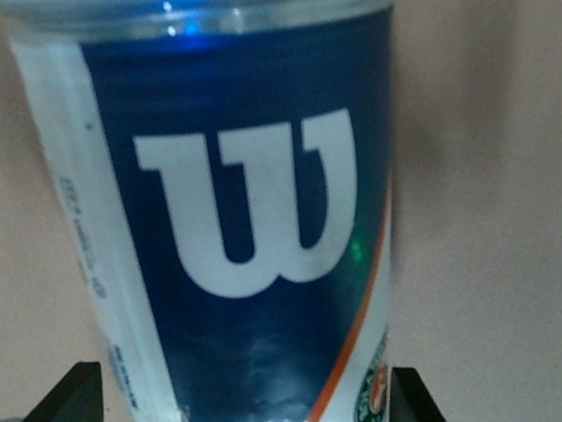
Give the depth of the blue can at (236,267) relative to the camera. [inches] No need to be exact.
3 in
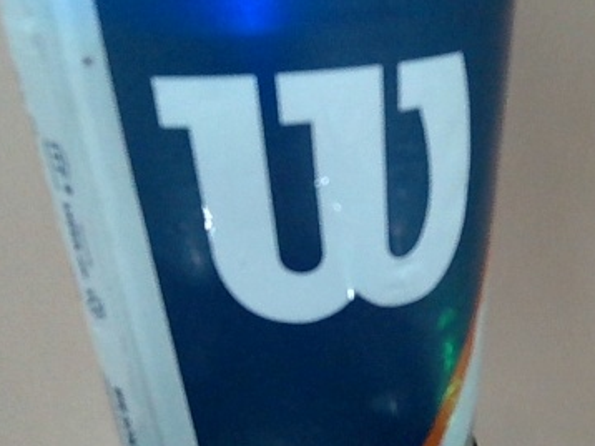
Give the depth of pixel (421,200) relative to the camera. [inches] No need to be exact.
3 in
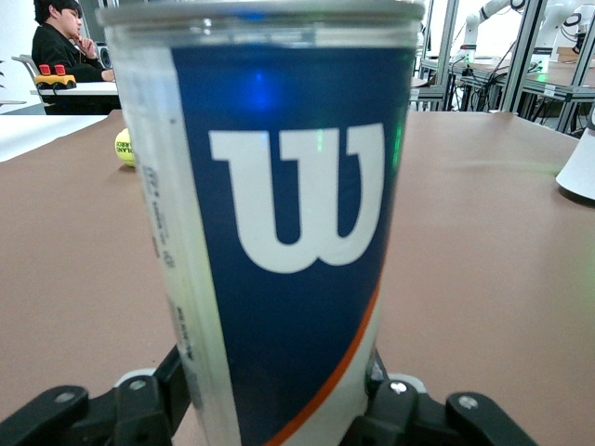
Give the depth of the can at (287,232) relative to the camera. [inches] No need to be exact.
3 in
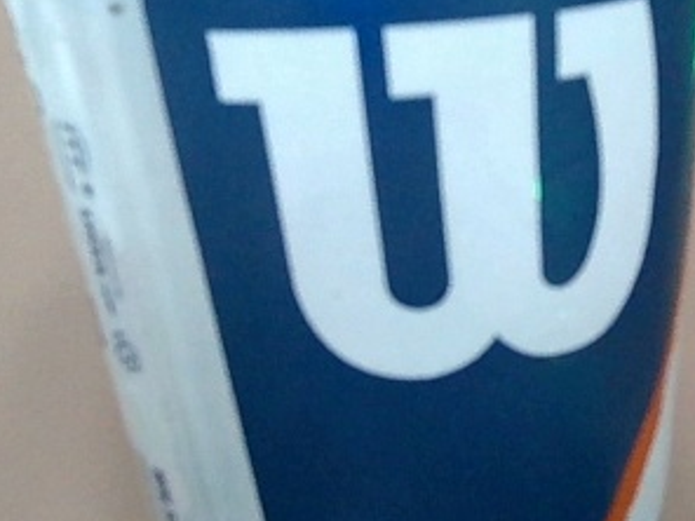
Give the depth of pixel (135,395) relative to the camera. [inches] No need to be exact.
4 in
